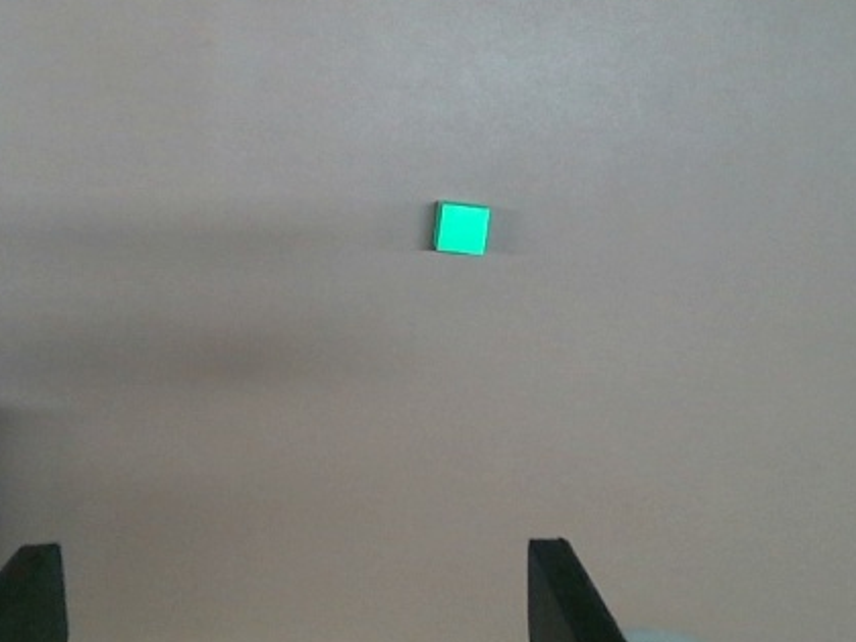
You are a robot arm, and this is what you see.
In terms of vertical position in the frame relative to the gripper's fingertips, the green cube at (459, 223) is further up.
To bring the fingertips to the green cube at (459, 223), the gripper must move 3.8 in to the right, 1.7 in up and 16.9 in forward.
